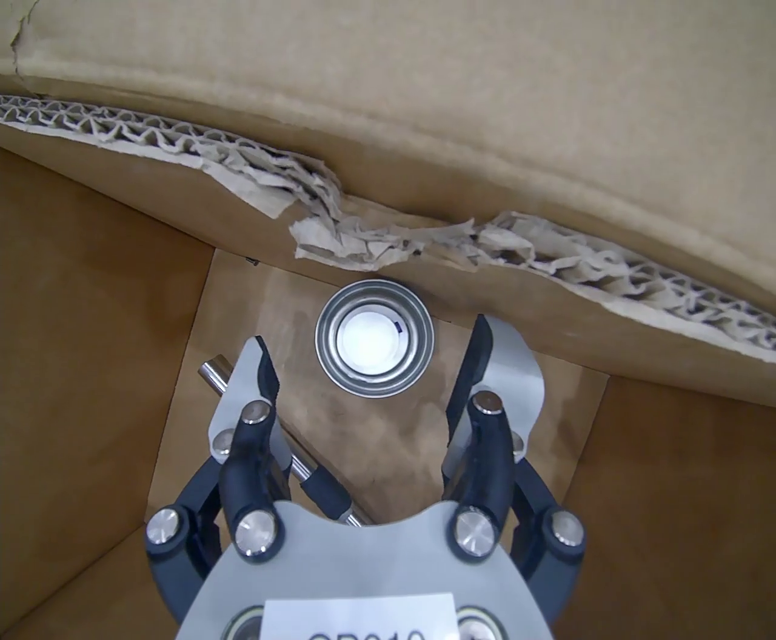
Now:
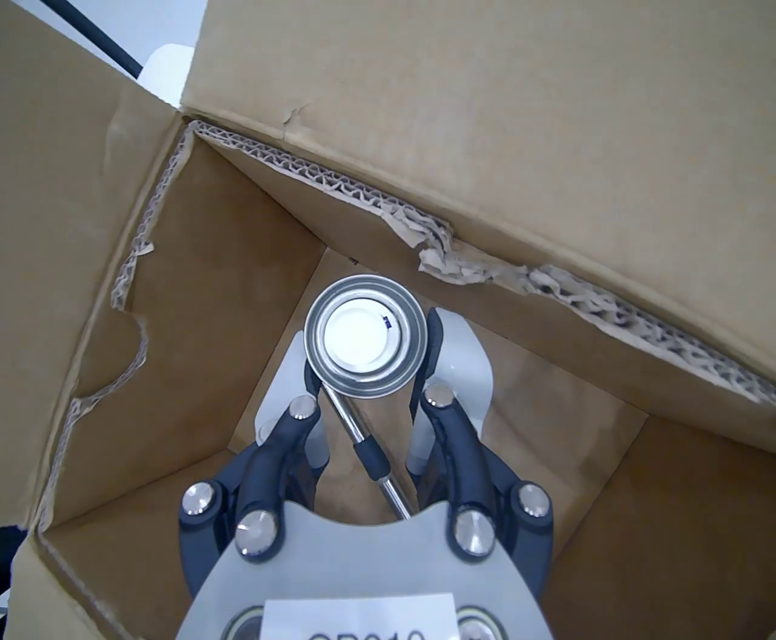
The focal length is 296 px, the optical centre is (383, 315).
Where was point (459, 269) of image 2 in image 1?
[364, 245]
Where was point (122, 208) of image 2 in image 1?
out of view
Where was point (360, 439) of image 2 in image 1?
[305, 473]
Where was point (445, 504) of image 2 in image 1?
on the gripper
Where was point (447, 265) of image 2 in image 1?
[344, 241]
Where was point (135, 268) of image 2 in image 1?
out of view
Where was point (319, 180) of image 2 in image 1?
[86, 129]
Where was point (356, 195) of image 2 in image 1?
[152, 139]
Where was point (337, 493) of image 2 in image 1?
hidden
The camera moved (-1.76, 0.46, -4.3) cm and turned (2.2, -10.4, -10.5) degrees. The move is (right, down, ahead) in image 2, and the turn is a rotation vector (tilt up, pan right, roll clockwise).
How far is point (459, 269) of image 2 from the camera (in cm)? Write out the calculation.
In image 1: (364, 245)
Lens distortion: small
Without the rotation = (364, 245) rotated by (-2.2, 10.4, 10.5) degrees = (430, 259)
Parallax in x = 430 − 459 = -29 px
Pixels from centre = 430 − 383 = 47 px
Depth = (focal length × move right − pixels from centre × move ahead) / parallax = (296 × (-1.76) − 47 × (-4.3)) / (-29) = (-520.96 − (-202.1)) / (-29) = -318.86 / (-29) = 11.0 cm
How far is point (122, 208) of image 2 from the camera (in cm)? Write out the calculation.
In image 1: out of view, so can't triangulate
Depth ≈ 11.7 cm
